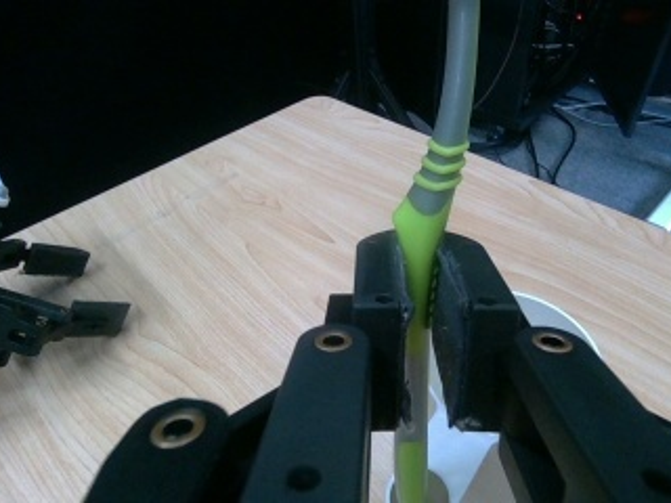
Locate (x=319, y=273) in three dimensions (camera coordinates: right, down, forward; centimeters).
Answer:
(-1.2, 1.8, 36.7)

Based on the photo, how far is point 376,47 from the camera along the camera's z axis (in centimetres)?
150.4

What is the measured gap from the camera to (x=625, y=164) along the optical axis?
1.51 m

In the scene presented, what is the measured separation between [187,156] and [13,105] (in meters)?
0.57

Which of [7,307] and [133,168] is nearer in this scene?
[7,307]

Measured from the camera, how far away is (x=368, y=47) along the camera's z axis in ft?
4.85

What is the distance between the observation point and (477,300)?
76 millimetres

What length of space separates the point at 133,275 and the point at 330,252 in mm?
163

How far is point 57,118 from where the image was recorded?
935 millimetres

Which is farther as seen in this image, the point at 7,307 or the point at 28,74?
the point at 28,74

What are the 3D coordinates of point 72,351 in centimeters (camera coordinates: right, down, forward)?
(-18.4, 7.0, 33.2)

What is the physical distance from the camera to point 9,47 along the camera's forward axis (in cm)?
83.8

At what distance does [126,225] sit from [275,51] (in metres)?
1.03

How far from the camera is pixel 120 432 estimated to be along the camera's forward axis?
0.28m

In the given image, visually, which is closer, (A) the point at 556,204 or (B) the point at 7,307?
(B) the point at 7,307

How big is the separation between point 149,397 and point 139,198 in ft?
0.78

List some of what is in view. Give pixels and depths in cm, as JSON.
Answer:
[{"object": "toothbrush handle", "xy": [416, 252], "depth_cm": 9.7}]

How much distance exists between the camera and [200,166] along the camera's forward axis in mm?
504
